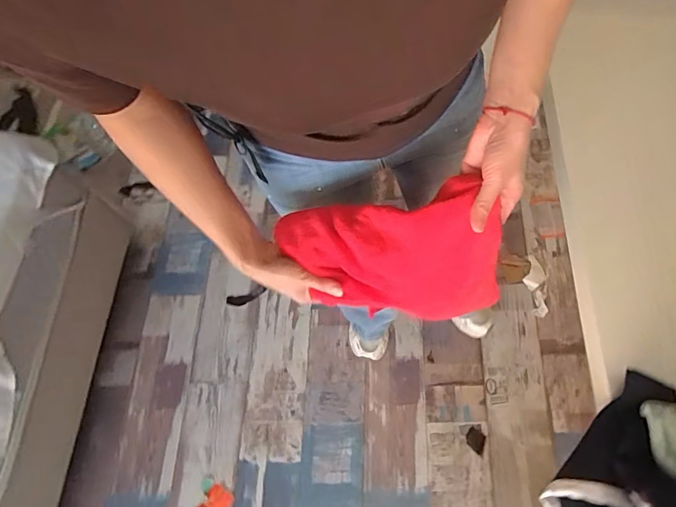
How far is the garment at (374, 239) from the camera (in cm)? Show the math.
Endpoints: (281, 252), (499, 202)
True size ≈ 27.5 cm
Size in the image = √((499 − 281)² + (252 − 202)²) = 224 px
Focal length ≈ 440 px
Depth = focal length × true size ÷ size in the image = 440 × 27.5 ÷ 224 = 54.0 cm
